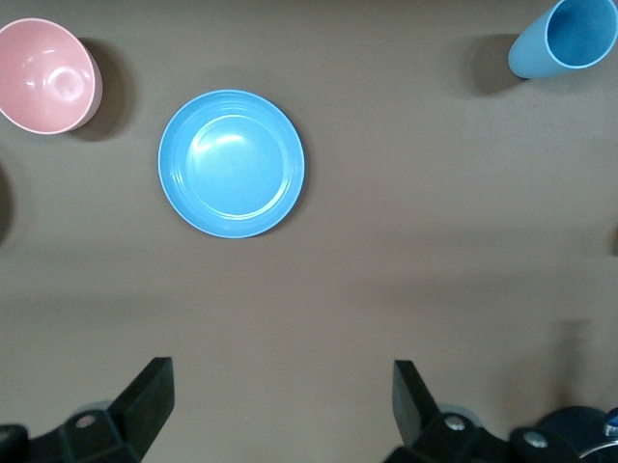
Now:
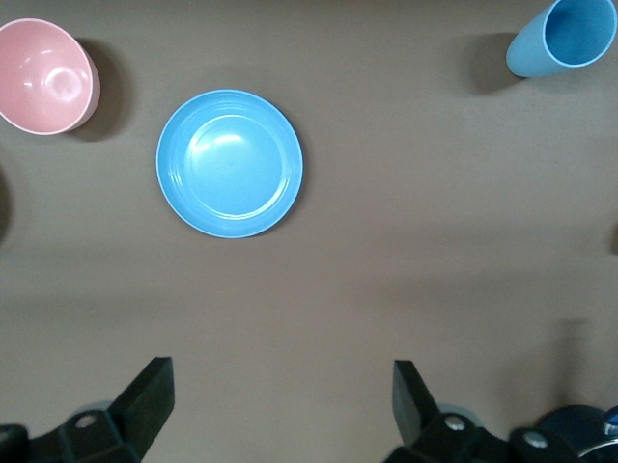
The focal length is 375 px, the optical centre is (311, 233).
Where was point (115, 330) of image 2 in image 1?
[116, 330]
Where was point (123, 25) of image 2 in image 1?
[125, 25]
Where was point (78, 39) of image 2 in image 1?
[81, 38]
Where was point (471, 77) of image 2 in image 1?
[473, 78]
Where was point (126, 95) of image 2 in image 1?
[129, 95]
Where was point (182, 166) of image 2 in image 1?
[184, 166]
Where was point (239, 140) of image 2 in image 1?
[241, 140]
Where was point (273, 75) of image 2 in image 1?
[275, 76]
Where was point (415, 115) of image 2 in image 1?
[417, 116]
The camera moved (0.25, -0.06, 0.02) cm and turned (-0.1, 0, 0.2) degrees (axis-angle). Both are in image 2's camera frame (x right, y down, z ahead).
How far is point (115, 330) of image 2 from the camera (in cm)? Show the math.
Same point in image 1: (116, 330)
Lens distortion: small
Without the rotation = (116, 330) rotated by (0.1, 0, -0.2) degrees = (116, 330)
Parallax in x = 116 - 115 = 1 px, too small to triangulate
Depth by eye ≈ 57.8 cm
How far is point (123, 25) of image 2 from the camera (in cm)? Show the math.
Same point in image 1: (125, 25)
Lens distortion: small
Without the rotation = (125, 25) rotated by (0.1, 0, -0.2) degrees = (124, 25)
Parallax in x = 124 - 123 = 1 px, too small to triangulate
Depth by eye ≈ 49.8 cm
